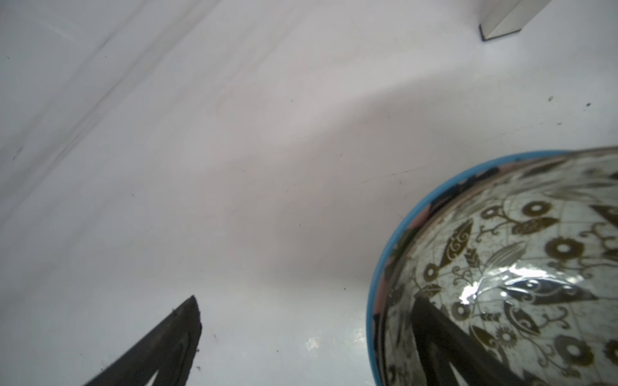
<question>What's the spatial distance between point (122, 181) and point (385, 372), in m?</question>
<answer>0.205 m</answer>
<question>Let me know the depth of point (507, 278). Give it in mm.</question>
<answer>94 mm</answer>
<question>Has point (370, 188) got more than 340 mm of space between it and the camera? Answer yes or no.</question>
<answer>no</answer>
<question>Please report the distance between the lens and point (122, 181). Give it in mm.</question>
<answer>169 mm</answer>
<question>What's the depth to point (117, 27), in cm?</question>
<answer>17.2 cm</answer>
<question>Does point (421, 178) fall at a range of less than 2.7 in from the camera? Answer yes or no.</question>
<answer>no</answer>
